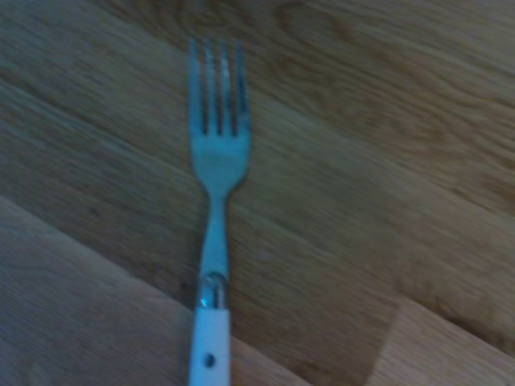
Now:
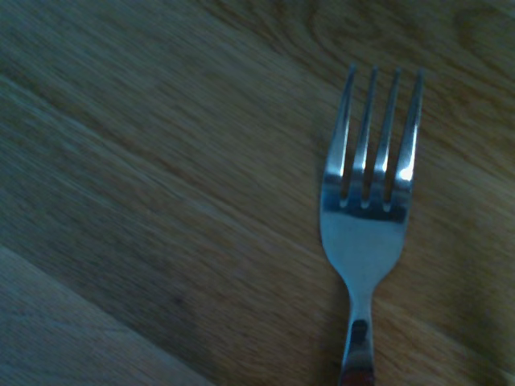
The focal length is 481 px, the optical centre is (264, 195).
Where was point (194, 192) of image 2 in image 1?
[102, 135]
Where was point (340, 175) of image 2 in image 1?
[200, 118]
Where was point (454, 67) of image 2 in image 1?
[280, 43]
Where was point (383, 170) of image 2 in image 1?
[229, 113]
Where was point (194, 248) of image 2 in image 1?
[103, 173]
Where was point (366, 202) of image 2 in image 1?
[221, 137]
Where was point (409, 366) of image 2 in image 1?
[252, 244]
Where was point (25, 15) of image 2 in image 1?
out of view
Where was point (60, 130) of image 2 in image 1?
[7, 97]
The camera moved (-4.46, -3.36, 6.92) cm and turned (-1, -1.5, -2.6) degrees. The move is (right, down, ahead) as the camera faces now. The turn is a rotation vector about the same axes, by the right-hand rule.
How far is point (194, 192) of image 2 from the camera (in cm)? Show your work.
Same point in image 1: (102, 135)
Lens distortion: small
With the camera's turn undone = (102, 135) rotated by (1, 1.5, 2.6) degrees = (119, 120)
Parallax in x = 119 - 194 = -75 px
Pixels from centre = 119 - 264 = -145 px
Depth = (focal length * move right - pixels from centre * move ahead) / parallax = (481 * (-4.46) - (-145) * 6.92) / (-75) = (-2145.26 - (-1003.4)) / (-75) = -1141.86 / (-75) = 15.2 cm
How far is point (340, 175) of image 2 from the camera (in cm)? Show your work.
Same point in image 1: (200, 118)
Lens distortion: small
With the camera's turn undone = (200, 118) rotated by (1, 1.5, 2.6) degrees = (216, 107)
Parallax in x = 216 - 340 = -124 px
Pixels from centre = 216 - 264 = -48 px
Depth = (focal length * move right - pixels from centre * move ahead) / parallax = (481 * (-4.46) - (-48) * 6.92) / (-124) = (-2145.26 - (-332.16)) / (-124) = -1813.1 / (-124) = 14.6 cm
